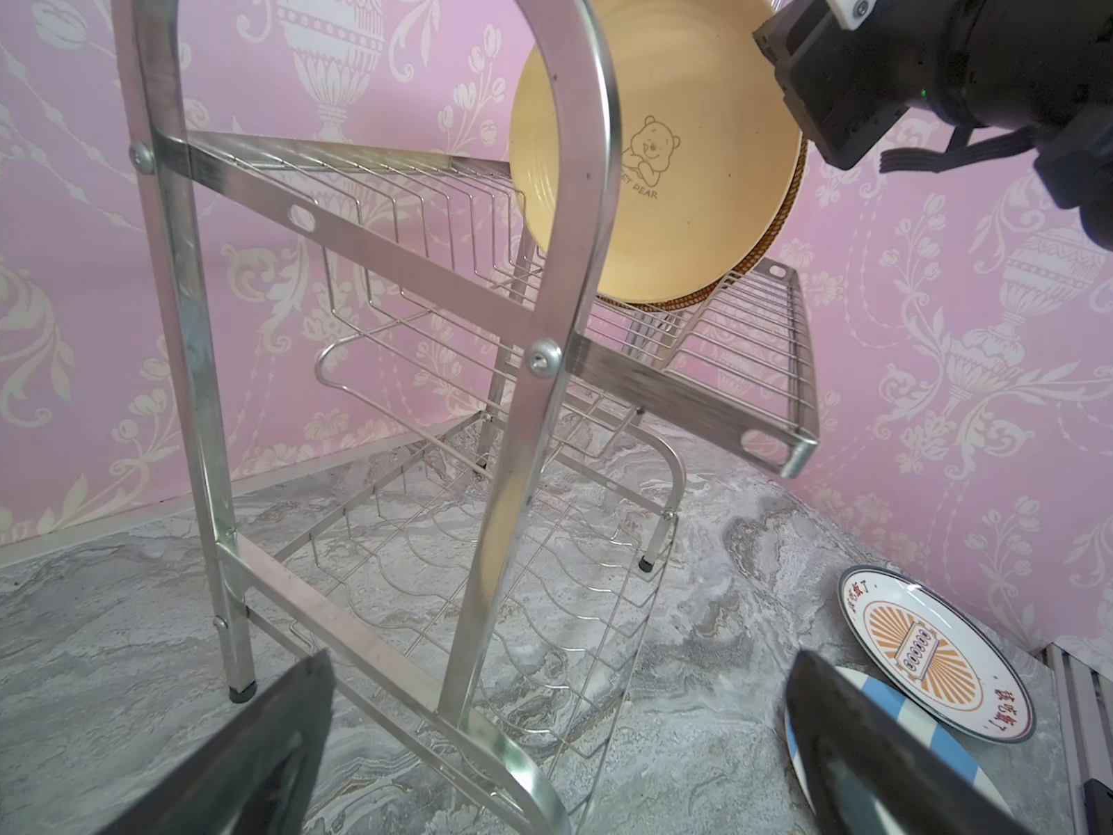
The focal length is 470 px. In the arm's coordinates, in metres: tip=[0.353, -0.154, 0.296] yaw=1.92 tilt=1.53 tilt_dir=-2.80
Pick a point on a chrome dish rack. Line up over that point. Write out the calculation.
Chrome dish rack: at (542, 358)
Going straight down, the gripper lands: below the picture
Gap right in the picture ≈ -0.016 m
Gap up in the picture ≈ 0.057 m
Picture right, in the arm's axes = (cos(yaw), sin(yaw)) = (cos(1.92), sin(1.92)) = (-0.342, 0.940)
Picture up, in the arm's axes = (-sin(yaw), cos(yaw)) = (-0.940, -0.342)
Move = gap right × picture right + gap up × picture up = -0.016 × (-0.342, 0.940) + 0.057 × (-0.940, -0.342) = (-0.048, -0.035) m
Target = tip + move = (0.353, -0.154) + (-0.048, -0.035) = (0.305, -0.189) m
Distance to move = √((-0.048)² + (-0.035)²) = 0.059 m
Lined up before the move (within 0.02 m)? 0.059 ≥ 0.02, so no
